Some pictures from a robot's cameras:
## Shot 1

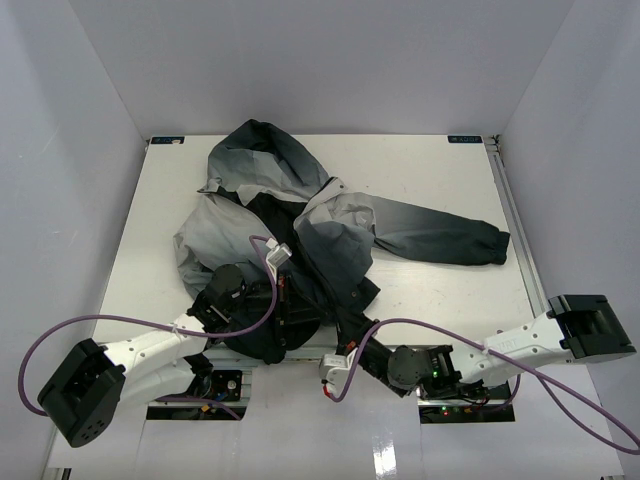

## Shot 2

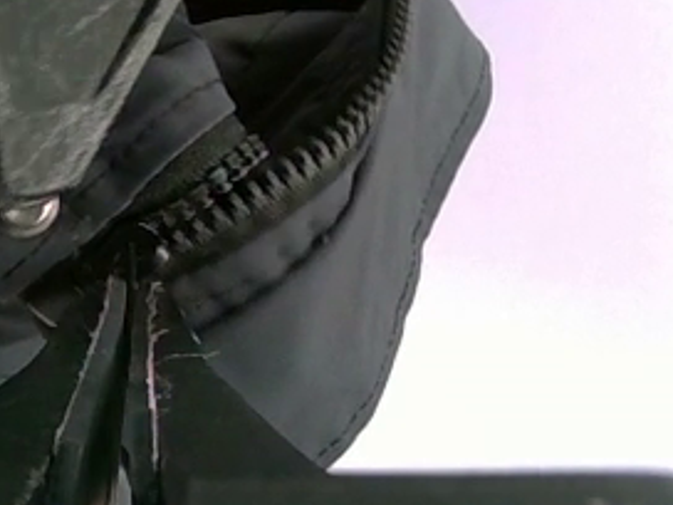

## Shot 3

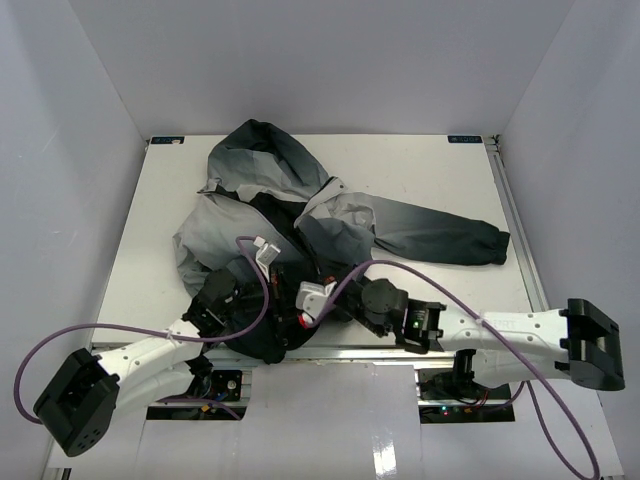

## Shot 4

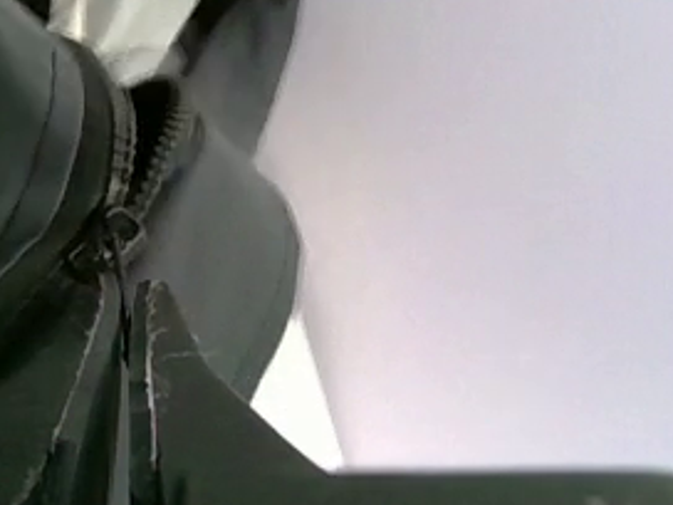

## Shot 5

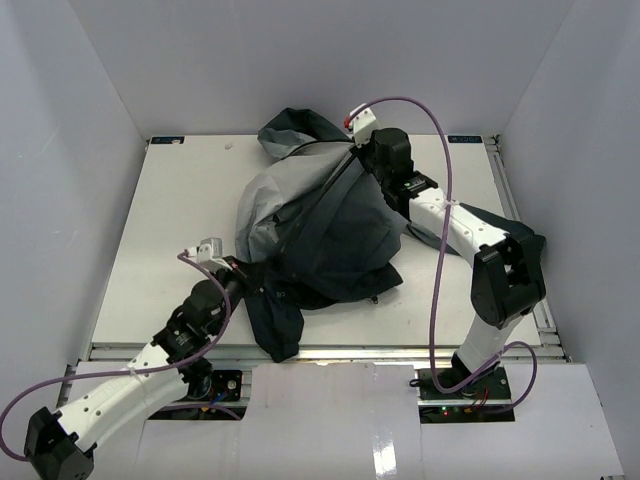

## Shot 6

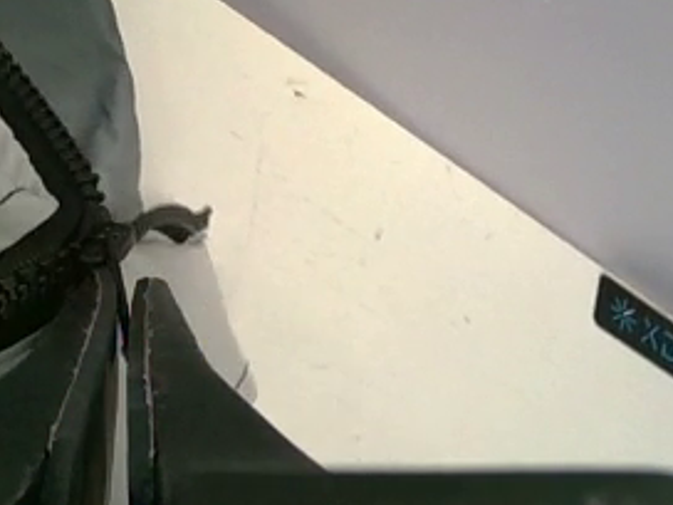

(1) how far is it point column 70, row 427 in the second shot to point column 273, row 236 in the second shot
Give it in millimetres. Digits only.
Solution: 77
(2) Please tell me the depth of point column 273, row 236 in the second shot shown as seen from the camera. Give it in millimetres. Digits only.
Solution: 161
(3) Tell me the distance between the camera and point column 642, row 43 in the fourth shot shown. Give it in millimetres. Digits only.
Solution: 668
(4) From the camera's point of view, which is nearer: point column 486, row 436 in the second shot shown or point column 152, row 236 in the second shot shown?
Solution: point column 152, row 236 in the second shot shown
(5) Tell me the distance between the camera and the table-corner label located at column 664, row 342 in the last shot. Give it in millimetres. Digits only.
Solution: 594
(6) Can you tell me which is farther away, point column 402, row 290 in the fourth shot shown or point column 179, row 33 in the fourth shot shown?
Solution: point column 402, row 290 in the fourth shot shown
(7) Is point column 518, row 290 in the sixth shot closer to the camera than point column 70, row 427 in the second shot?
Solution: no
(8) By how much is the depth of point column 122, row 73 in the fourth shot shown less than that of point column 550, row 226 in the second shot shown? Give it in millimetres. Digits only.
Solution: 263
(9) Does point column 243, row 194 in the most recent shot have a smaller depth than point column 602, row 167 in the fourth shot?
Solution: yes
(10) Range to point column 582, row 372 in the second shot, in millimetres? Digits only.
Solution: 801
